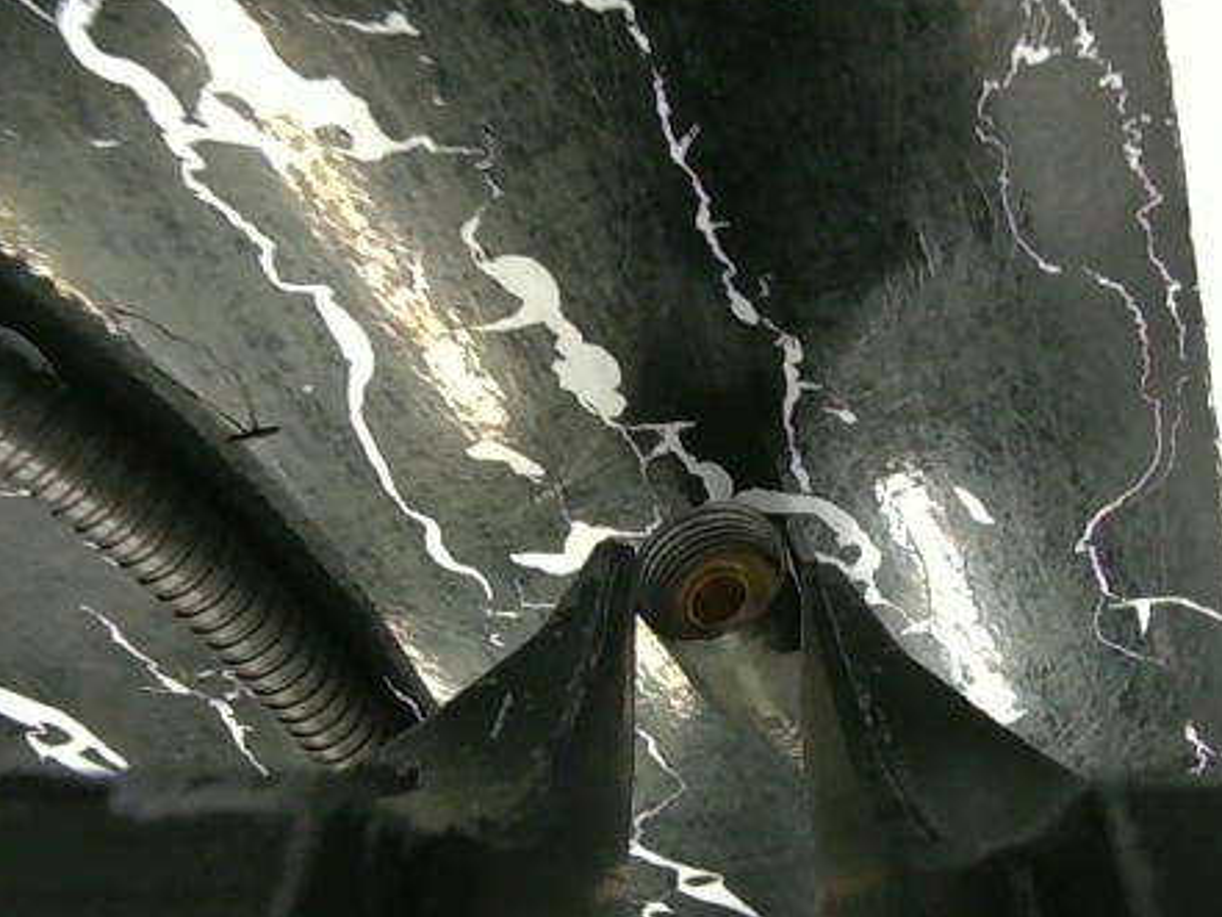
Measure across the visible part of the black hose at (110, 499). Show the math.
Actual span ≈ 1.5 cm
Edges: (80, 536), (149, 453)
Span in the image = √((149 - 80)² + (536 - 453)²) = 108 px
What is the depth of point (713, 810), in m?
0.220
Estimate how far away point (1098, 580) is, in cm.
18.3
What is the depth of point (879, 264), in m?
0.140
